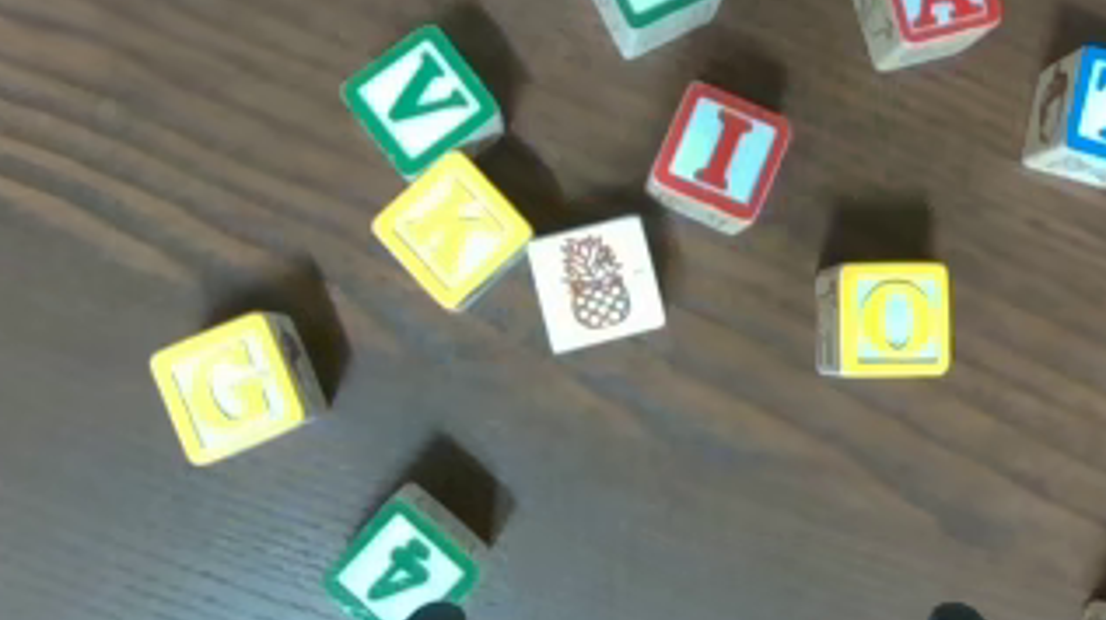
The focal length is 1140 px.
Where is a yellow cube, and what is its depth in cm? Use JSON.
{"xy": [880, 299], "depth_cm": 30.1}
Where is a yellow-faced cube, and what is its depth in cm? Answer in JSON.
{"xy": [453, 229], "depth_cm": 29.1}
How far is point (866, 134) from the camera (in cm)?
33.4
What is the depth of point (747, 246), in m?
0.33
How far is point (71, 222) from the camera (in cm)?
31.0
